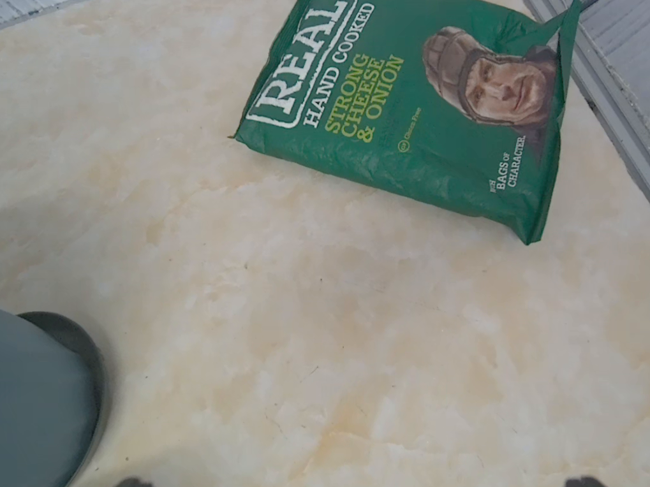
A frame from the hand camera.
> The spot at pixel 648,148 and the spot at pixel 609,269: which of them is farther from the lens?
the spot at pixel 648,148
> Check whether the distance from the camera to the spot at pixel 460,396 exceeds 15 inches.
no
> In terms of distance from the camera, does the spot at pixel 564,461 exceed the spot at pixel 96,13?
no
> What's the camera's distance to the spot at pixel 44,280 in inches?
13.7 inches
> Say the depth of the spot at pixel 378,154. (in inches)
12.0 inches
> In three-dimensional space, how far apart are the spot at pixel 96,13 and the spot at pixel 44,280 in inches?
10.4 inches
